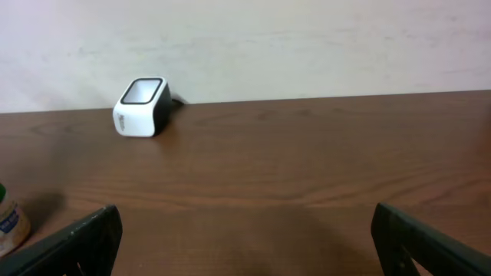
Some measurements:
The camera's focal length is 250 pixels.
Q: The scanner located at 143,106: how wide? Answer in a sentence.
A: To grasp the scanner located at 143,106, the gripper must open about 4.6 in.
